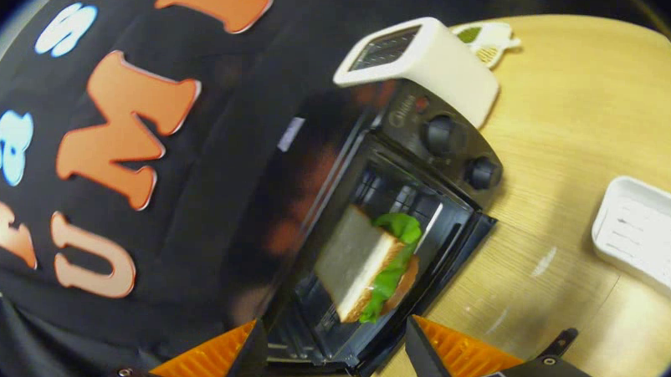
> How far does the camera sit from the white toaster at (422,63)? Use cm. Leave out the unit.
25.0
> What's the distance between the sandwich at (372,264) and the black toaster oven at (422,151)? Use cm. Leave out the unit.
11.4
> What is the direct line distance between pixel (434,62) and the white toaster at (422,63)? Use cm. Leave out the unit.
1.6
> For my depth test, please say which of pixel (455,308) and the black toaster oven at (422,151) is the farther object.
pixel (455,308)
